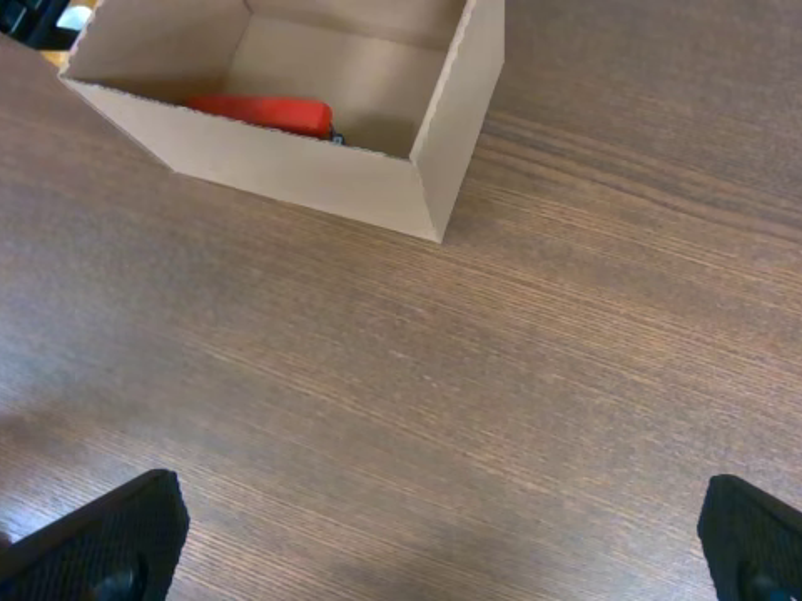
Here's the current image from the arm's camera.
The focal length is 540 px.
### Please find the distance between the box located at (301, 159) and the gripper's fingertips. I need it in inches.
The gap is 8.7 inches.

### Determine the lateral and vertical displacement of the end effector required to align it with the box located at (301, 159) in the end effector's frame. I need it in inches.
Shift 2.9 inches left and 0.8 inches up.

